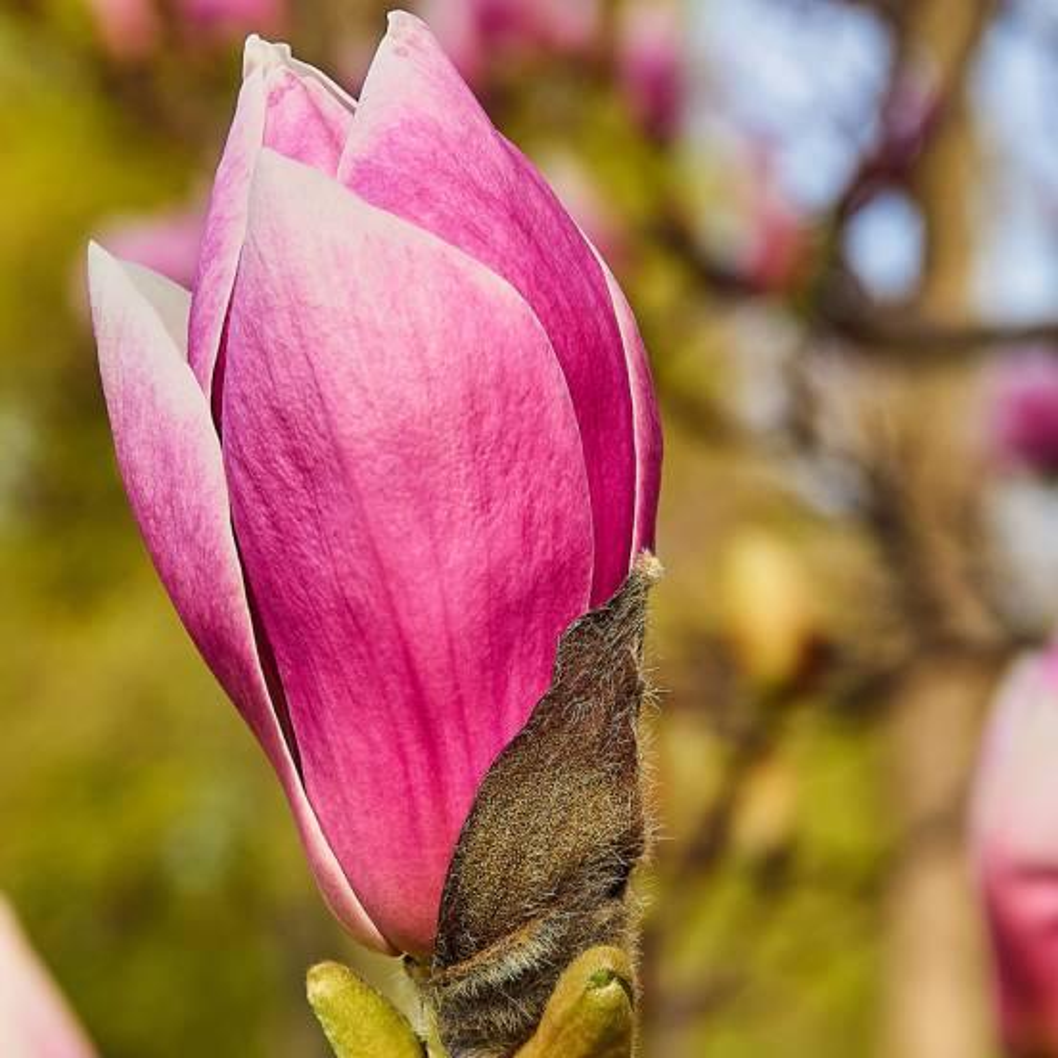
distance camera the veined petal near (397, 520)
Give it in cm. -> 19.2 centimetres
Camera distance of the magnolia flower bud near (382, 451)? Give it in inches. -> 7.5 inches
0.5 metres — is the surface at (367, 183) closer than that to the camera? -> yes
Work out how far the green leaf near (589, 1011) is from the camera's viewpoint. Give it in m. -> 0.184 metres
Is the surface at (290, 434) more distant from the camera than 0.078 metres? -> yes
